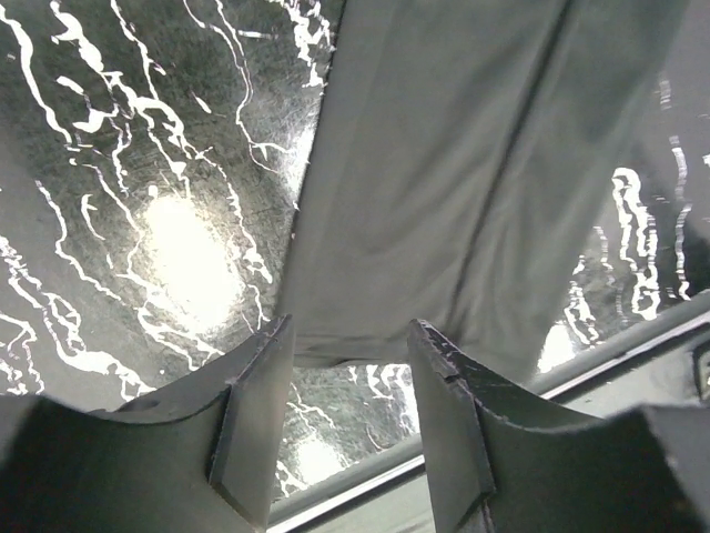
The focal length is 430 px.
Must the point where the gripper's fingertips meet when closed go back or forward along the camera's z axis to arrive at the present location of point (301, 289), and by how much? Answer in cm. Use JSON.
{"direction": "forward", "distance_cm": 15.0}

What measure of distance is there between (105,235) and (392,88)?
19.8 cm

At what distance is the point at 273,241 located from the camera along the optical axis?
0.285 meters

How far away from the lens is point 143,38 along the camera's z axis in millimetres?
234

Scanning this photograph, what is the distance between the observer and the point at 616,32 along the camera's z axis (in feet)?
0.945

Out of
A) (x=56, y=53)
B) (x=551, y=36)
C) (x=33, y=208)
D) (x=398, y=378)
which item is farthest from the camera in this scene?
(x=398, y=378)

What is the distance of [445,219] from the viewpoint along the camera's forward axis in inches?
12.02

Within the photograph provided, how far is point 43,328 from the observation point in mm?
271

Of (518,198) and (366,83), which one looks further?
(518,198)

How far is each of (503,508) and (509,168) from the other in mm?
277

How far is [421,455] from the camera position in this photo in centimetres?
37.7

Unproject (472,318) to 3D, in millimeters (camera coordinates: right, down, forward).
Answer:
(89, 37, 336)

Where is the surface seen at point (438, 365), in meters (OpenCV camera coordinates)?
(0.019, 0.022, 0.100)

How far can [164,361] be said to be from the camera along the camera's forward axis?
0.295 metres

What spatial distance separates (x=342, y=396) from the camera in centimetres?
33.4

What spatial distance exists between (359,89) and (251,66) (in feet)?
0.214

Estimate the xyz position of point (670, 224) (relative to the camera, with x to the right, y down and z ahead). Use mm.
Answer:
(256, -37, 349)

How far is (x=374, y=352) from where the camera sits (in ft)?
1.074

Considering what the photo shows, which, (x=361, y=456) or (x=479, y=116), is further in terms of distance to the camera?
(x=361, y=456)

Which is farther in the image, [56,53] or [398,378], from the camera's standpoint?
[398,378]

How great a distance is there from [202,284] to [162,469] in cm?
24.2

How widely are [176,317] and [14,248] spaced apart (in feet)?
0.327

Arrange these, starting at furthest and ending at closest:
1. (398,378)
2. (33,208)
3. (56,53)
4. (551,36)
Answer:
(398,378)
(551,36)
(33,208)
(56,53)

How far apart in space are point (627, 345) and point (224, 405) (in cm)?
41.0

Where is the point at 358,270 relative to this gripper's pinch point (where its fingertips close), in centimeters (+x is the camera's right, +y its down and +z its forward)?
(0.3, -1.9, 15.4)

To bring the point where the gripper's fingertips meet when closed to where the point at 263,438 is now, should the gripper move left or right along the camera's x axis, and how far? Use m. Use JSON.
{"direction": "left", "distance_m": 0.021}

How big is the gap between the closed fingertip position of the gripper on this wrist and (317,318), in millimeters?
162
